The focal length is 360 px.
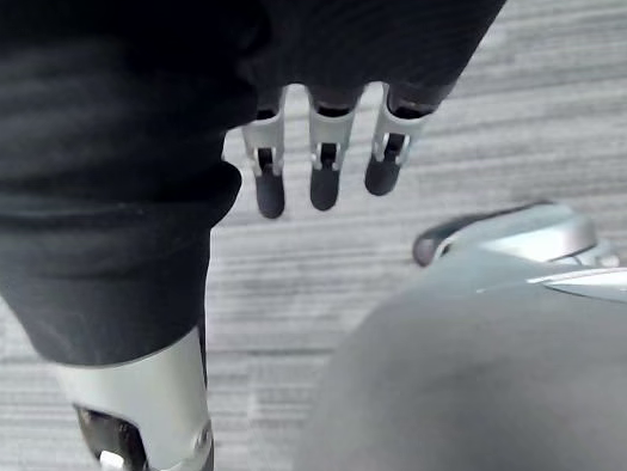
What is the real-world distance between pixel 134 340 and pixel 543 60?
2.220 feet

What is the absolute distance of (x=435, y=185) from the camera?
0.549m

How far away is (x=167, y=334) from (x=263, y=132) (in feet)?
0.288

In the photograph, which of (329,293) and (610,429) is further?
(329,293)

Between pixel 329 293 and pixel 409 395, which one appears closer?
pixel 409 395

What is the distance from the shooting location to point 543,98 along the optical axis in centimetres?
53.7

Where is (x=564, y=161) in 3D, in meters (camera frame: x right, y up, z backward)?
(0.359, 0.105, -0.515)

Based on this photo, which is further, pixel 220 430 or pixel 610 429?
pixel 220 430

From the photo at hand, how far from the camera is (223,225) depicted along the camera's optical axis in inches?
24.37

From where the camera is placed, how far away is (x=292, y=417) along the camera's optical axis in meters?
0.535

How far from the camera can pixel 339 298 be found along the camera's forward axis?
551mm

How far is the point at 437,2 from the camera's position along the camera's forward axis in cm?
6.7

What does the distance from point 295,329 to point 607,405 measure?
470 mm

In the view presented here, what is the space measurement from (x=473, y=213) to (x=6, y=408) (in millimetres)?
909

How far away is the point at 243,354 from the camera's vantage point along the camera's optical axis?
0.571 metres

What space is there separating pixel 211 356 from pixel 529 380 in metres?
0.546

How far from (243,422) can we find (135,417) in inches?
21.81

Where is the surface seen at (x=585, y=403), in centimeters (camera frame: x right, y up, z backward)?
(8.9, -5.5, -11.3)

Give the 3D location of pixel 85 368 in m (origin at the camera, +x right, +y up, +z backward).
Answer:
(-0.040, -0.024, -0.062)

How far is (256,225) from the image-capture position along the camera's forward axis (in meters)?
0.605

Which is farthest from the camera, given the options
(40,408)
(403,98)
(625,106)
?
(40,408)

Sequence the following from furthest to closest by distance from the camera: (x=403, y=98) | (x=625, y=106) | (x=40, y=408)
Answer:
(x=40, y=408), (x=625, y=106), (x=403, y=98)

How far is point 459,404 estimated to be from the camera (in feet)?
0.367
